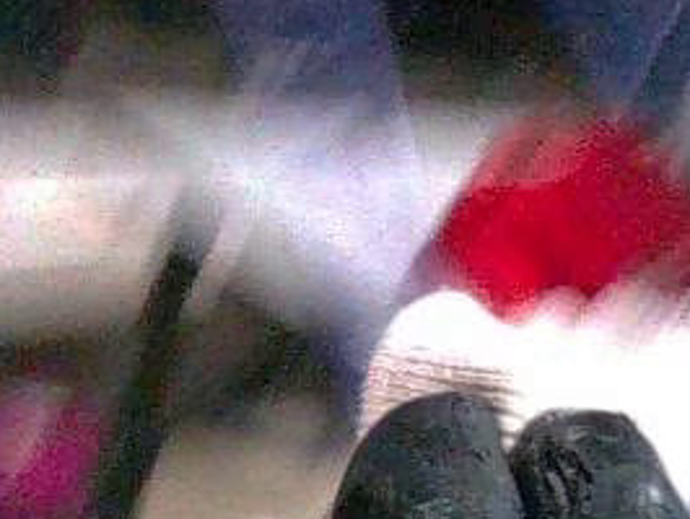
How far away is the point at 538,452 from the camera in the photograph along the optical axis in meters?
0.083

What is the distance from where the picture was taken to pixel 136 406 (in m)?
0.903

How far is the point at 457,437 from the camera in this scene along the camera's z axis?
0.082m

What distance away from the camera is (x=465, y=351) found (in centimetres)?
10.4
